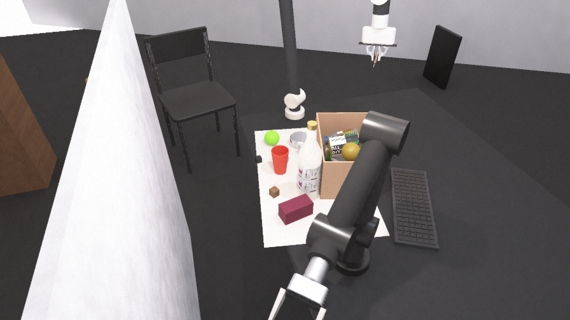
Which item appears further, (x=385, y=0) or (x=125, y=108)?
(x=385, y=0)

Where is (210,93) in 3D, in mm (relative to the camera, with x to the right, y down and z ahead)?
(-518, -464, 2432)

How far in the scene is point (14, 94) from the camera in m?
2.154

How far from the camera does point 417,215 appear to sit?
1.143m

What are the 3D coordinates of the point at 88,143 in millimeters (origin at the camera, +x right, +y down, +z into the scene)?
(-282, -24, 498)

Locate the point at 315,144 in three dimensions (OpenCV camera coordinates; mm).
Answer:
(96, -49, 1089)

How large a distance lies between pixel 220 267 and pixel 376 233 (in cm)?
106.7

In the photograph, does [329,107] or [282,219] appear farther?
[329,107]

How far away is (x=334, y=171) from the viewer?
44.86 inches

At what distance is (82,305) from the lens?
37.1 centimetres

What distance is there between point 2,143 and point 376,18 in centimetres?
223.2

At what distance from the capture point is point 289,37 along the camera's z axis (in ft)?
4.614

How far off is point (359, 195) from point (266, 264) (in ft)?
4.078

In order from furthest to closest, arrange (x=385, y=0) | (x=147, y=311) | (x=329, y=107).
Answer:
(x=329, y=107), (x=385, y=0), (x=147, y=311)

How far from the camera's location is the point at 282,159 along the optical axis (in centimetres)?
126.2

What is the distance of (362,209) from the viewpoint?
87.4 centimetres

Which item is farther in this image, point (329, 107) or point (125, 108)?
point (329, 107)

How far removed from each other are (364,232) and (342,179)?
0.997ft

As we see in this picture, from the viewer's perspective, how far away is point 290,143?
4.788ft

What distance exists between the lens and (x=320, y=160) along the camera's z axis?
112.0 centimetres

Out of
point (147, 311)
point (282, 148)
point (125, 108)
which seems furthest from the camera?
point (282, 148)

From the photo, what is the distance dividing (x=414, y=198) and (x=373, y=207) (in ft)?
1.308

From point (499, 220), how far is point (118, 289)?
114.8cm
